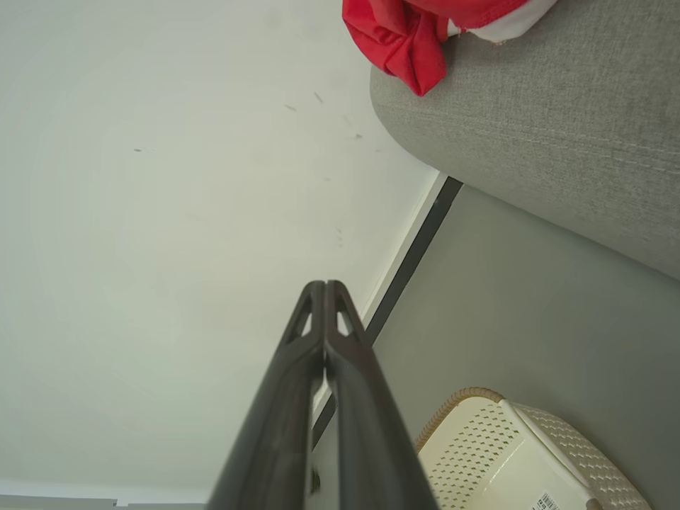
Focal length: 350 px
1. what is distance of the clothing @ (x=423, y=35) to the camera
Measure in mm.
255 millimeters
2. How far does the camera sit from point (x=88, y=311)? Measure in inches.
26 inches
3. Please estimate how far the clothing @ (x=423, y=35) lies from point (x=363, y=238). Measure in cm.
49 centimeters
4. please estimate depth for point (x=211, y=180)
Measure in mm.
608 millimeters
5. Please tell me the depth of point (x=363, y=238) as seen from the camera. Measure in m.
0.73 meters
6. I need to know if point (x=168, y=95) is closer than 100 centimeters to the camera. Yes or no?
yes
